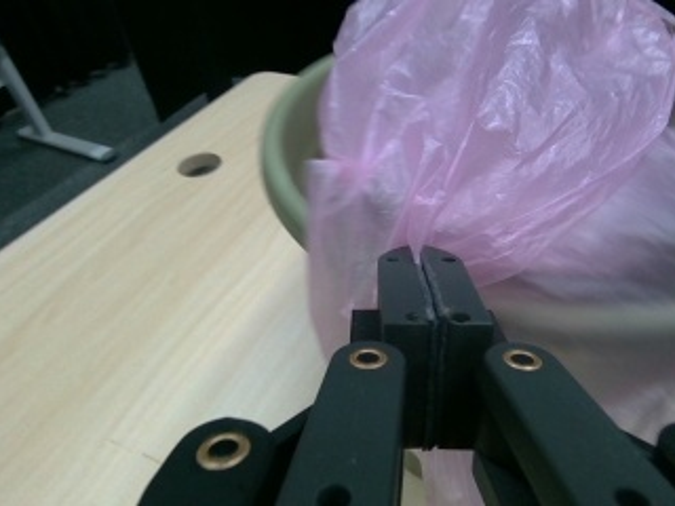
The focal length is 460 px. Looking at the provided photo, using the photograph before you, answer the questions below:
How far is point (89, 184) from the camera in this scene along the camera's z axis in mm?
1766

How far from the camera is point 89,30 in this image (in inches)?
94.84

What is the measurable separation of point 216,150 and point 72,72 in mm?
2325

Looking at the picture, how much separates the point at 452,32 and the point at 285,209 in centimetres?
8.9

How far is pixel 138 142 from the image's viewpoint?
1.96 metres

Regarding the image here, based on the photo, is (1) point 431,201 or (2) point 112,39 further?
(2) point 112,39

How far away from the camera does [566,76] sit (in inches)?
6.24

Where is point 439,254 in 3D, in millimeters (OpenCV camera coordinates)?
(25, 0, 108)

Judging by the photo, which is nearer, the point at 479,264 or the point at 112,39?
the point at 479,264

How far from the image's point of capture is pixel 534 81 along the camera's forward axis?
15.6 cm

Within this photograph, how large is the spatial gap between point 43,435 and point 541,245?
0.34 meters

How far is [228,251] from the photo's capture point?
0.43 meters

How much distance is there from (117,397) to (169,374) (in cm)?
3.7

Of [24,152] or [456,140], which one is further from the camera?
[24,152]

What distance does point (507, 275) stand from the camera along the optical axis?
120mm

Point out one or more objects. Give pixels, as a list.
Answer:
- pink film [519, 127]

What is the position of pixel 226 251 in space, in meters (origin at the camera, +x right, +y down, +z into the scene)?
(-0.101, -0.001, 0.431)

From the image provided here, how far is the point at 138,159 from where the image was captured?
0.56 metres
